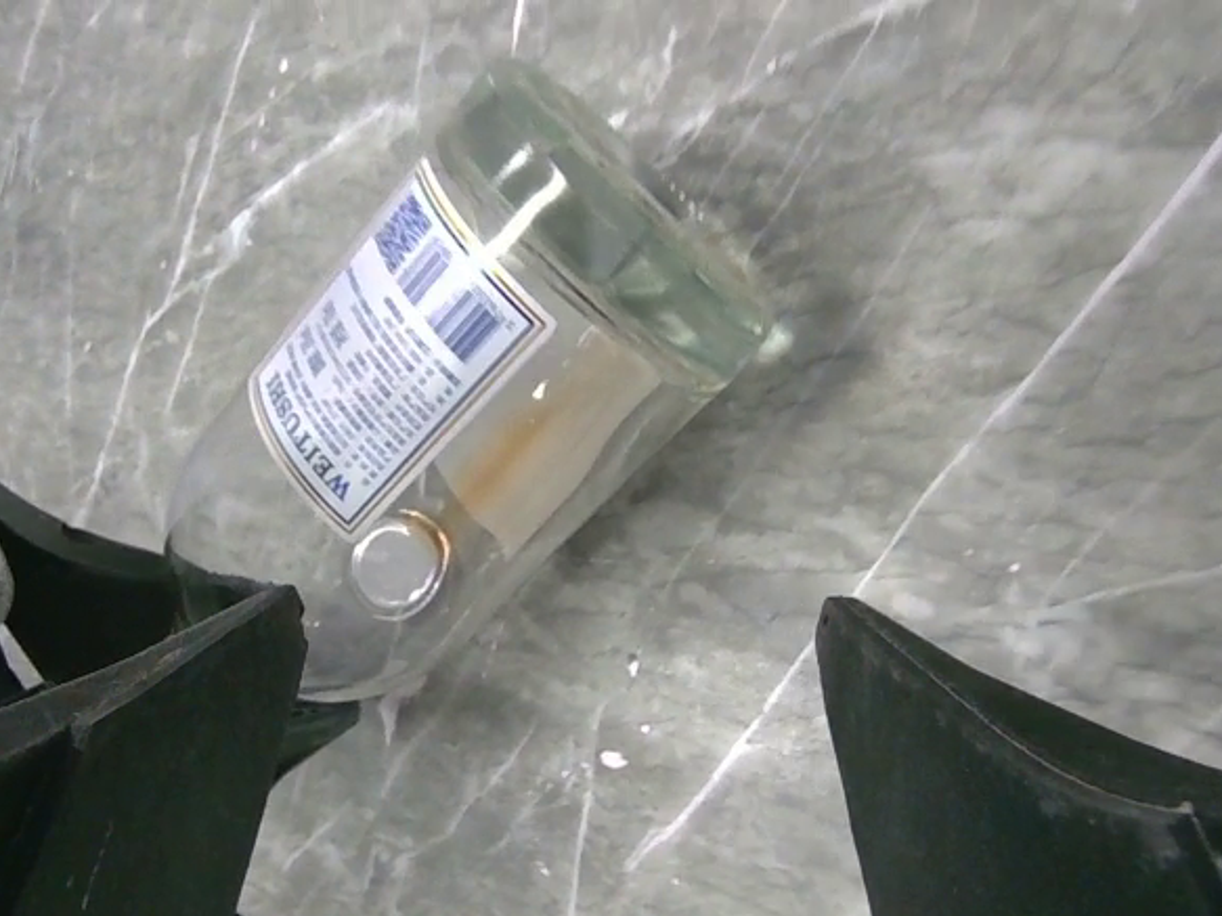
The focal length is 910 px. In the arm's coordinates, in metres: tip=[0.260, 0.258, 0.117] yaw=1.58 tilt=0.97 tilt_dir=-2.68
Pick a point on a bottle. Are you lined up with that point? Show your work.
Bottle: pixel (533, 319)
Going straight down, the gripper lands at: (784, 560)
Offset right in the picture ≈ -0.019 m
Offset up in the picture ≈ 0.052 m
Picture right, in the arm's axes = (cos(yaw), sin(yaw)) = (cos(1.58), sin(1.58)) = (-0.009, 1.000)
Picture up, in the arm's axes = (-sin(yaw), cos(yaw)) = (-1.000, -0.009)
Move = offset right × picture right + offset up × picture up = -0.019 × (-0.009, 1.000) + 0.052 × (-1.000, -0.009) = (-0.052, -0.019) m
Target = tip + move = (0.260, 0.258) + (-0.052, -0.019) = (0.208, 0.239) m
Length of the move = √((-0.052)² + (-0.019)²) = 0.055 m
Lined up (within 0.02 m)? 0.055 ≥ 0.02, so no
